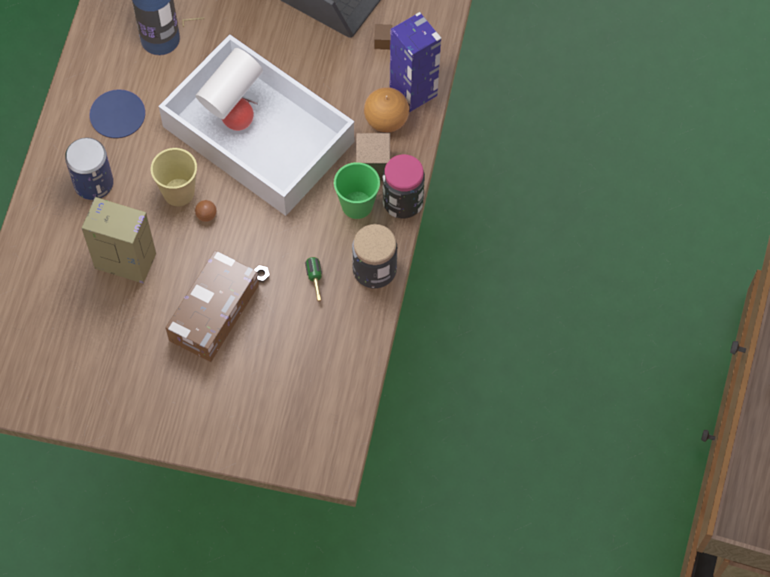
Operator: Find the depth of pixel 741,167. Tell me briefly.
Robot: 4.20 metres.
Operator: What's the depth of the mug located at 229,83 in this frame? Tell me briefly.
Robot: Its depth is about 3.15 metres.
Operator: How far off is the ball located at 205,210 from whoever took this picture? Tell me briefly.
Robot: I'd estimate 3.16 metres.
